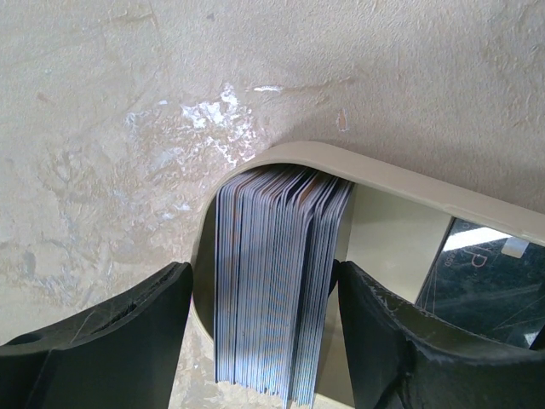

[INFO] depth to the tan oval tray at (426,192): 5 inches
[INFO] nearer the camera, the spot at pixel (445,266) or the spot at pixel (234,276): the spot at pixel (234,276)
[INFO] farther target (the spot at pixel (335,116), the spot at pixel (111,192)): the spot at pixel (111,192)
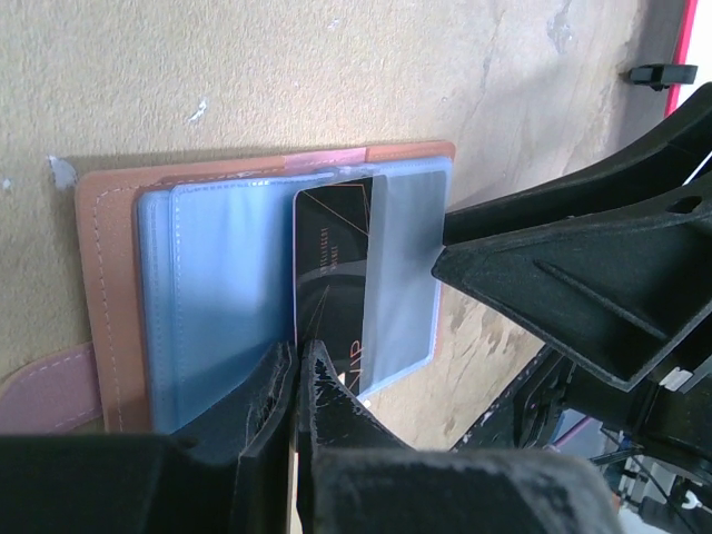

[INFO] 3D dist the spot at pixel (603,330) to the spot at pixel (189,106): 6 inches
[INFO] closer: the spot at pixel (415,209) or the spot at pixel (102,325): the spot at pixel (102,325)
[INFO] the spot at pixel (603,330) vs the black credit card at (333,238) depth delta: 1 inch
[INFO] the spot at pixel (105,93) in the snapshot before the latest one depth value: 7 inches
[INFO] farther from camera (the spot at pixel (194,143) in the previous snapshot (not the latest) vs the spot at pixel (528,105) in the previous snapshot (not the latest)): the spot at pixel (194,143) in the previous snapshot (not the latest)
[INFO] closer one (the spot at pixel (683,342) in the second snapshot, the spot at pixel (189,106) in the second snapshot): the spot at pixel (189,106) in the second snapshot
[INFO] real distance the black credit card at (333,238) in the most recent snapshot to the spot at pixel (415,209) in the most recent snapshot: 2 inches
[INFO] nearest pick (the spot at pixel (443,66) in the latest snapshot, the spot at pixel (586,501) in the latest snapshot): the spot at pixel (586,501) in the latest snapshot
